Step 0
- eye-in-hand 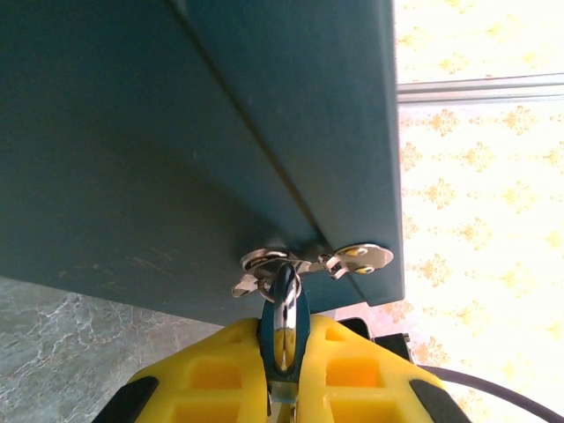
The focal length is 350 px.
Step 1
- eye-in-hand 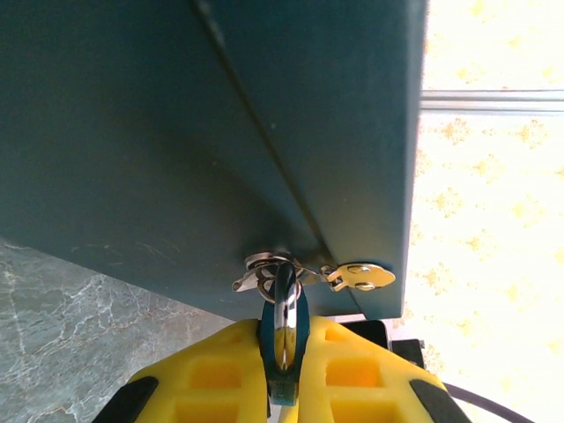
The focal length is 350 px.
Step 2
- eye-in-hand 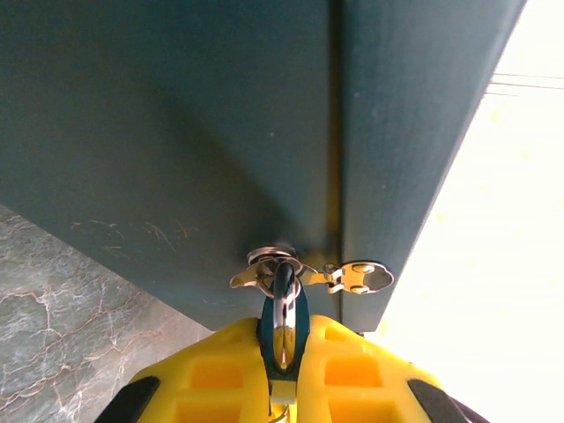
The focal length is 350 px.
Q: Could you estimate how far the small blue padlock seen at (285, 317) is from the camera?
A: Estimated at 7.2 cm.
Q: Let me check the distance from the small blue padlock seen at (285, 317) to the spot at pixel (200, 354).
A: My estimate is 2.0 cm.
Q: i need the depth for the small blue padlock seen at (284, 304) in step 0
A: 7.7 cm, roughly.
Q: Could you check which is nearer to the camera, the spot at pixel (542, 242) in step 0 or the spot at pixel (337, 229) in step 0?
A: The spot at pixel (337, 229) in step 0 is nearer.
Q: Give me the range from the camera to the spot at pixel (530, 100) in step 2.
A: I'd say 62.9 cm.
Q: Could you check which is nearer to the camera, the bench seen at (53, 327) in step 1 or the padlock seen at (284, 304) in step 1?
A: The padlock, it seems.
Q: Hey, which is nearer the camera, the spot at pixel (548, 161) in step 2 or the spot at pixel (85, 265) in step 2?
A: Should be the spot at pixel (85, 265) in step 2.
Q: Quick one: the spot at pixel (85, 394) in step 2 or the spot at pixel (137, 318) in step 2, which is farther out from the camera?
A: The spot at pixel (137, 318) in step 2.
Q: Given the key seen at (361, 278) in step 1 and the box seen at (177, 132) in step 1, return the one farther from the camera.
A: The key is the farther one.
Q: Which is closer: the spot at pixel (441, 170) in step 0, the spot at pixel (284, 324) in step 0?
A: The spot at pixel (284, 324) in step 0.
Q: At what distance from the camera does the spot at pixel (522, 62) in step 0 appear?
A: About 57.5 cm from the camera.
